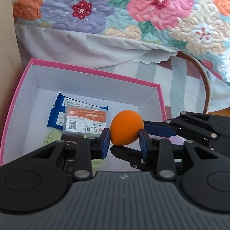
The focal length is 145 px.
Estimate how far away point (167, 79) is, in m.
0.48
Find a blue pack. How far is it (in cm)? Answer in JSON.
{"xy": [57, 112], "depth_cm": 29.4}
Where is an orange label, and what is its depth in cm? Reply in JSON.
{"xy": [85, 121], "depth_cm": 27.7}
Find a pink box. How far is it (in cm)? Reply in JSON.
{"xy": [16, 103], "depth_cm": 19.5}
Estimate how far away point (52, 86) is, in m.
0.32
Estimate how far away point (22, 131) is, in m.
0.23
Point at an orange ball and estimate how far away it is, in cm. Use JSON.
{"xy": [126, 127], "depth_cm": 15.4}
